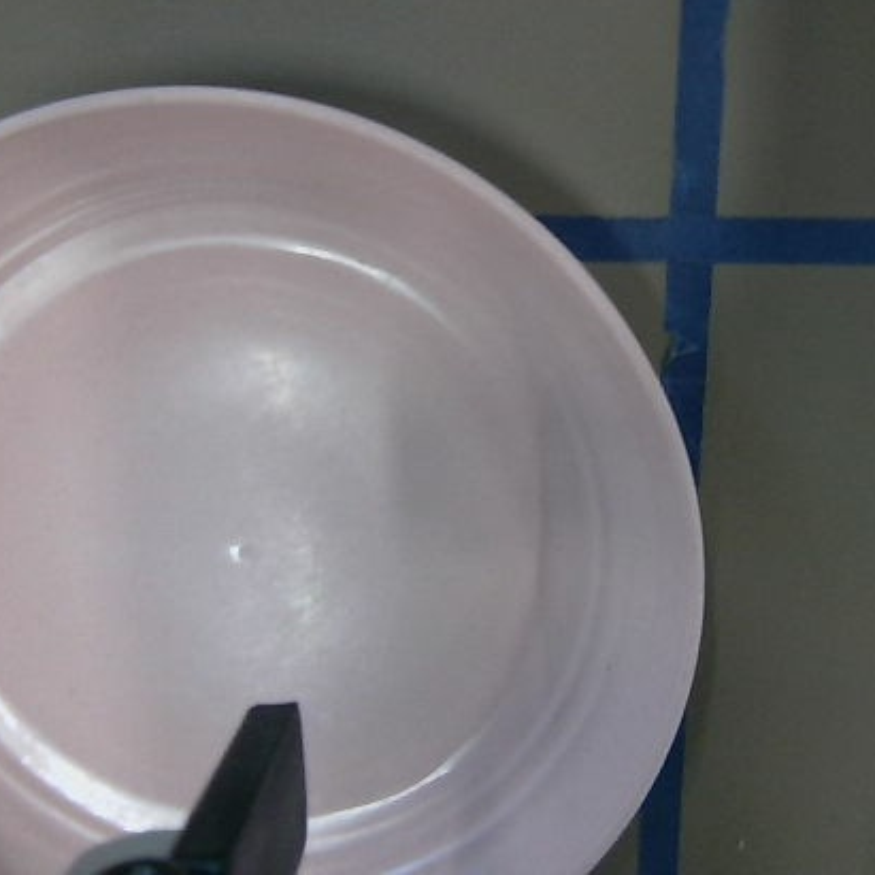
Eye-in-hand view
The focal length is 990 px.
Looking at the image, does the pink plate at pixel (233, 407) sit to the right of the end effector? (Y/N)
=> N
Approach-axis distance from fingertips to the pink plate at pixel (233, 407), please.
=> Approximately 2.6 inches.
